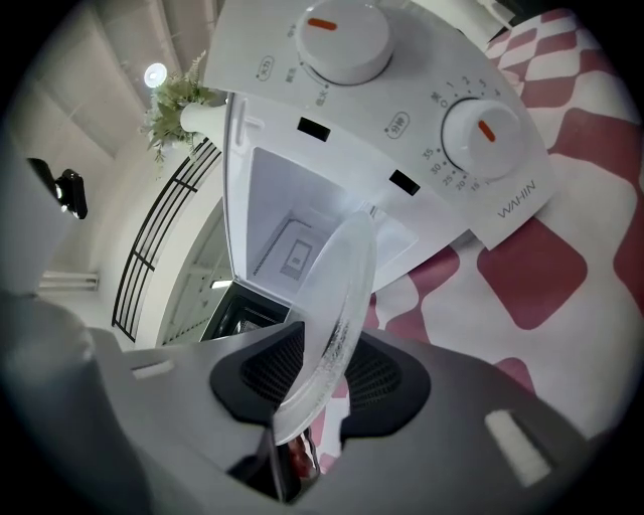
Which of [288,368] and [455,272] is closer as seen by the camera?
[288,368]

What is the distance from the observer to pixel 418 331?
13.8 centimetres

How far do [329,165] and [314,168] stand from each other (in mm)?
13

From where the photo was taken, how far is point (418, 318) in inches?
5.75

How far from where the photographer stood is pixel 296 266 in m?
0.406

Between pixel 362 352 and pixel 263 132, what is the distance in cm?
16.7

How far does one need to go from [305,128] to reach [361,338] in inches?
5.57

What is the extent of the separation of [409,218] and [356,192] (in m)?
0.051

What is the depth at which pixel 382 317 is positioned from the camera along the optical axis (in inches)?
7.85

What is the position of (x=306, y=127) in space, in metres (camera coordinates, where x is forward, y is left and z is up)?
(0.089, 0.013, 0.091)

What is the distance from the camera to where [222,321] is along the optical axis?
26.3cm

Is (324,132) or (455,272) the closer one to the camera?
(324,132)

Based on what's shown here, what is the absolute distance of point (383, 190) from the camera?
110 mm

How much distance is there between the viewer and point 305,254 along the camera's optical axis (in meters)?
0.438

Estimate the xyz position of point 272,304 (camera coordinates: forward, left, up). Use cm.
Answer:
(32.1, 11.7, -11.0)

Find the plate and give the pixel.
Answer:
(337, 312)

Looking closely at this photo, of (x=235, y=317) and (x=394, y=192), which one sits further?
(x=235, y=317)

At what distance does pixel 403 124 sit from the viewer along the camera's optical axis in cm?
5.5
